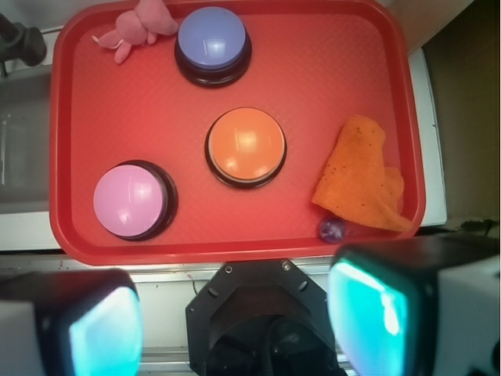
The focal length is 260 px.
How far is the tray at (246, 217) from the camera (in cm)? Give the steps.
Actual size ~ 40.3 cm
Opposite edges: (51, 135), (416, 124)
Apparent size = sqrt((416 - 51)**2 + (135 - 124)**2) = 365 px
Depth = focal length * actual size / apparent size = 260 * 40.3 / 365 = 28.7 cm
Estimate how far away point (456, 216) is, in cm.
28.1
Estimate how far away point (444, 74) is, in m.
0.274
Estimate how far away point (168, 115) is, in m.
0.285
